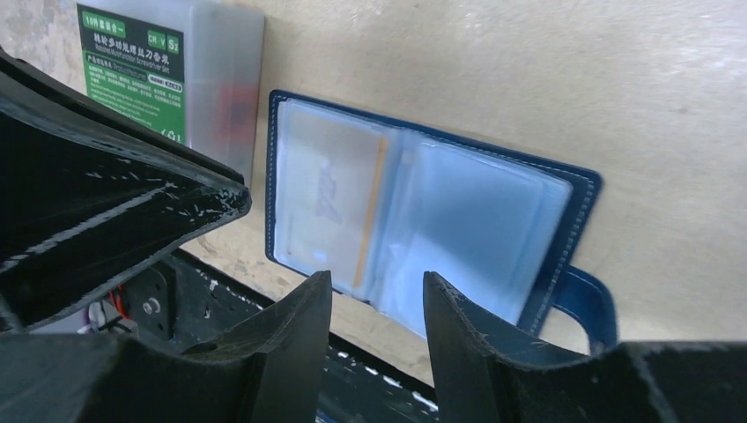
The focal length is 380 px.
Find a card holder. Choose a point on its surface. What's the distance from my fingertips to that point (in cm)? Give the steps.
Where the fingertips would meet: at (375, 285), depth ≈ 14.8 cm
Card holder: at (403, 200), depth ≈ 18.0 cm
Ahead = object depth - fingertip depth = 18.0 - 14.8 = 3.2 cm
Right of the fingertips ≈ 1.2 cm
Down from the fingertips ≈ -3.4 cm
Total distance = √(ahead² + right² + down²) = √(3.2² + 1.2² + (-3.4)²) = 4.8 cm
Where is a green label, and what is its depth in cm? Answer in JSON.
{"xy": [133, 65], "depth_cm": 18.0}
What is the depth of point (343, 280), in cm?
22.1
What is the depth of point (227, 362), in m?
0.046
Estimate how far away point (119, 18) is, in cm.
17.4
